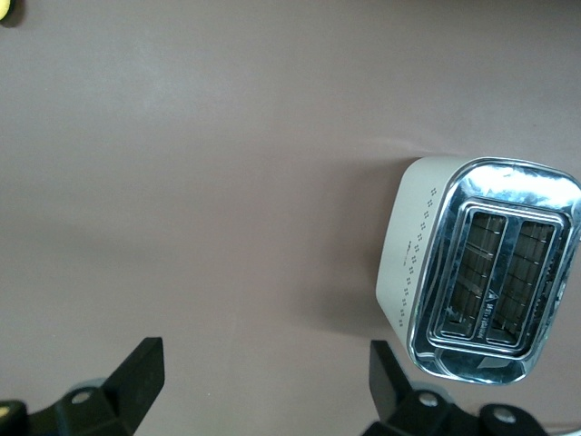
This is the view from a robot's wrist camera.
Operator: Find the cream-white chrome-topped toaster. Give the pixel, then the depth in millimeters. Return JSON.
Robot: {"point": [413, 255], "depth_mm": 404}
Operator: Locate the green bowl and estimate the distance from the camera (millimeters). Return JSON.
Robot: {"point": null, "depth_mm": null}
